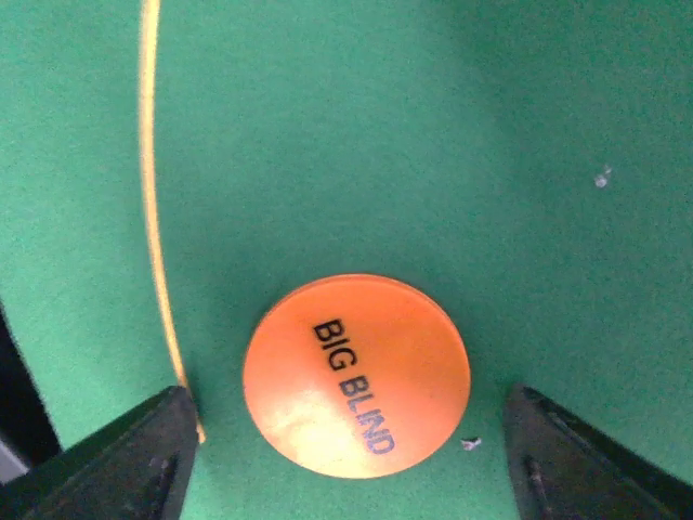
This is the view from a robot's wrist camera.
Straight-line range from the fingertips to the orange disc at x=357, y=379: 0.009 metres.
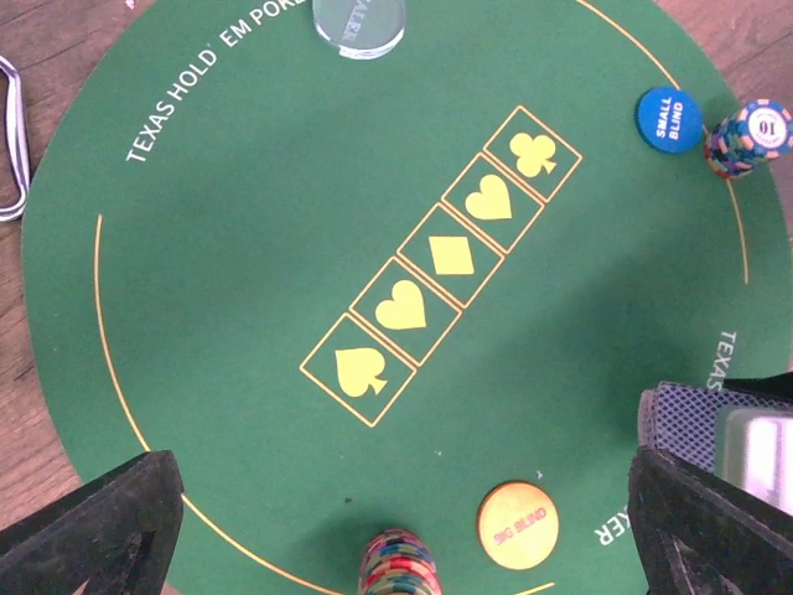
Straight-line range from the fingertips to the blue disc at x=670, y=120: 0.344 metres.
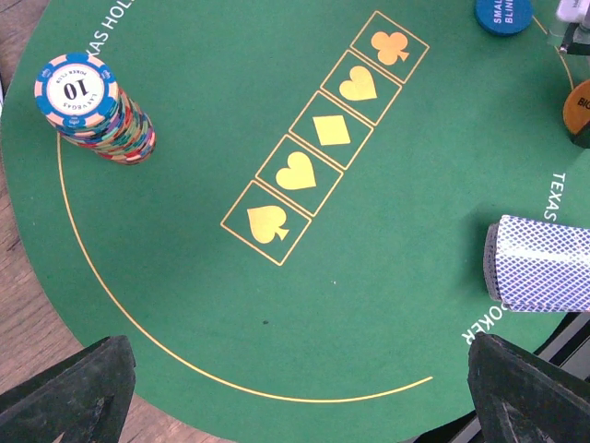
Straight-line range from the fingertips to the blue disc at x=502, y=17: 0.351 metres.
